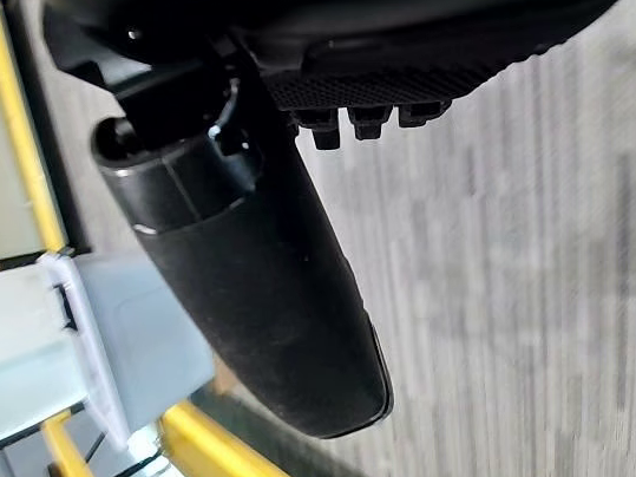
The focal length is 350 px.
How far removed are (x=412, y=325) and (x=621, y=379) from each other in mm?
375

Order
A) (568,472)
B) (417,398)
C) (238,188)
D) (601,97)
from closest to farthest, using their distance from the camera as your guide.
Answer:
(238,188)
(601,97)
(568,472)
(417,398)

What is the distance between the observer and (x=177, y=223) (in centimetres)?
6.4

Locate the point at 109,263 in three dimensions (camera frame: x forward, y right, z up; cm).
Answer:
(97.8, -55.4, -6.6)

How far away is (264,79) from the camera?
0.067 m

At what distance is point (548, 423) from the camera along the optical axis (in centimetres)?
63.9

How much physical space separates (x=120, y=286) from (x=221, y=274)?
1053mm

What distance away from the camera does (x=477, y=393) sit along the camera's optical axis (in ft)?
2.394

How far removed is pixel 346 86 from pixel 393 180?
71.9 centimetres

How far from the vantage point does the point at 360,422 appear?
101 millimetres

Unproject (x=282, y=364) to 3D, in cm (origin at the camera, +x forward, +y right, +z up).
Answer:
(8.5, -0.8, -2.9)

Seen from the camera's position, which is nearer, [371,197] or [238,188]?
[238,188]

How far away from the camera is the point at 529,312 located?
62.5 cm

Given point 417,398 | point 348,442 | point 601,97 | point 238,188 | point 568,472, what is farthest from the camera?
point 348,442

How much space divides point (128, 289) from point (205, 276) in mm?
1057

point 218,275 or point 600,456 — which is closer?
point 218,275

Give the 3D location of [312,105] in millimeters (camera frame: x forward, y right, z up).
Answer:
(80, -1, 30)

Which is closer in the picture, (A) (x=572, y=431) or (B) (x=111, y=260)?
(A) (x=572, y=431)

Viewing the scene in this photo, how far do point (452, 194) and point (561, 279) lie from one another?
0.232 meters

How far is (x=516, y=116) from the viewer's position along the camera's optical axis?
0.572 m

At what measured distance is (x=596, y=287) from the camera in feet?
1.787

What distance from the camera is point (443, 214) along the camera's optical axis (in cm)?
69.9

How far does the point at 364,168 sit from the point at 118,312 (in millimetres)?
744
